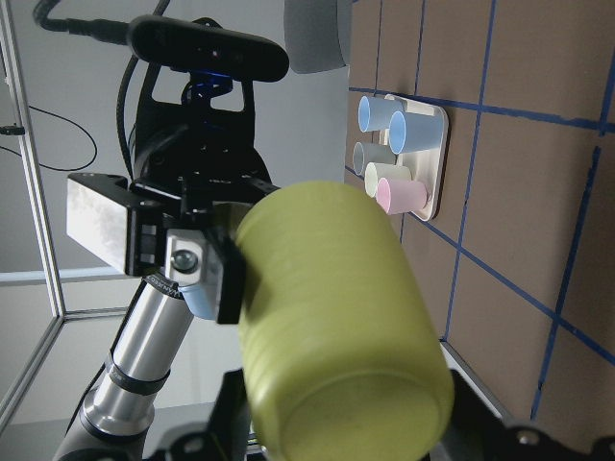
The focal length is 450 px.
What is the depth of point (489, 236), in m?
0.698
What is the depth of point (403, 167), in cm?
95.4
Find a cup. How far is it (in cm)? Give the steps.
Location: (377, 110)
Edges: (381, 98), (381, 129)
Size in pixels = 129 − 98 = 31 px
Real size ≈ 6.5 cm
Depth = focal length × real size ÷ size in pixels = 450 × 6.5 ÷ 31 = 94.4 cm
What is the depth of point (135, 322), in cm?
39.5
